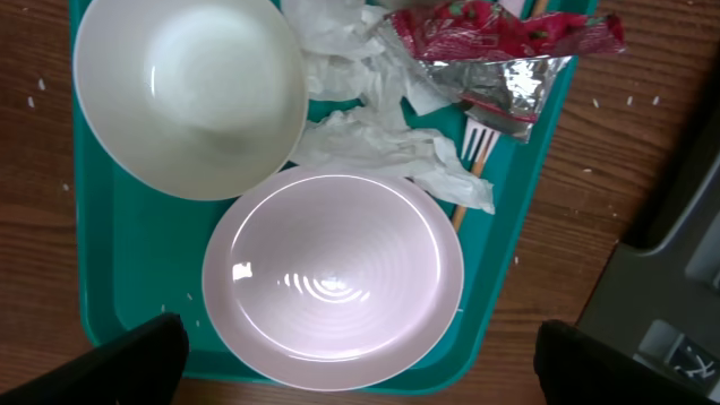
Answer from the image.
Q: For this image, determine the depth of the point at x=485, y=58.
A: 0.184 m
Q: How far from the camera would you say the point at x=438, y=351 is?
A: 0.314 m
Q: Tell me how far it is between the point at x=438, y=351 and the point at x=349, y=175.
A: 0.175 m
Q: Give me the depth of the point at x=533, y=388.
A: 0.341 m
Q: What's the distance from my viewpoint to the point at x=77, y=130?
A: 0.224 m
Q: Camera distance of the point at x=349, y=175?
A: 0.251 m
Q: Need depth of the point at x=197, y=224 from the camera.
A: 0.262 m
Q: Distance of the point at x=183, y=89 from the lens?
A: 0.230 m
